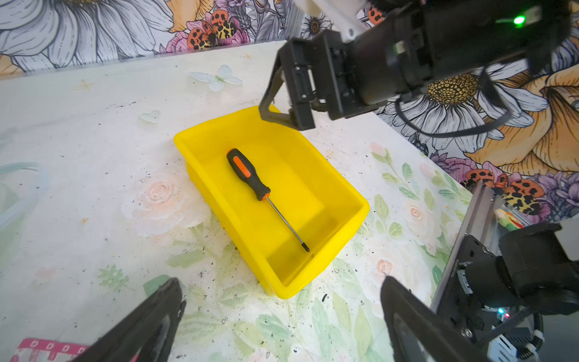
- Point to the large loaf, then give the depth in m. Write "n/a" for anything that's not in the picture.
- n/a
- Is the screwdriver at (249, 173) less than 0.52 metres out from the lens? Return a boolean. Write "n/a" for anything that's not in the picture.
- true
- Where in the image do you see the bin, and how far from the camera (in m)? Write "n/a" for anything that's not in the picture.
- (313, 194), 0.37 metres
